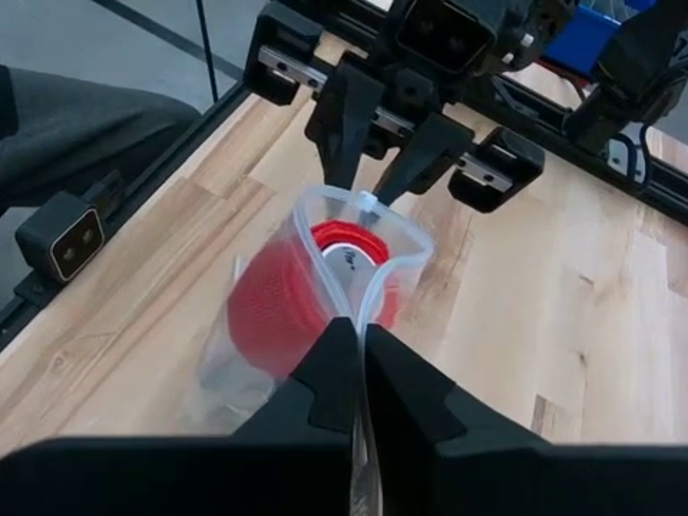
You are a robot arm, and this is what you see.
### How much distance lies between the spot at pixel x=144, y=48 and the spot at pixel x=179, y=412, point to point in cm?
178.3

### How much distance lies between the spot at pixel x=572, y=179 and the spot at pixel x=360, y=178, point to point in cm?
27.8

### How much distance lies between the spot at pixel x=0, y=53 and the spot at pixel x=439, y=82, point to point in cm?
182.2

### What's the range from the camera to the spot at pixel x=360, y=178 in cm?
46.8

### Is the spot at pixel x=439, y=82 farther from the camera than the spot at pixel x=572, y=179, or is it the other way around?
spot at pixel x=572, y=179

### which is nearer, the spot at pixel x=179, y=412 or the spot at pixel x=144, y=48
spot at pixel x=179, y=412

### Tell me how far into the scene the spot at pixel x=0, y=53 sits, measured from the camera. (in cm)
148.8

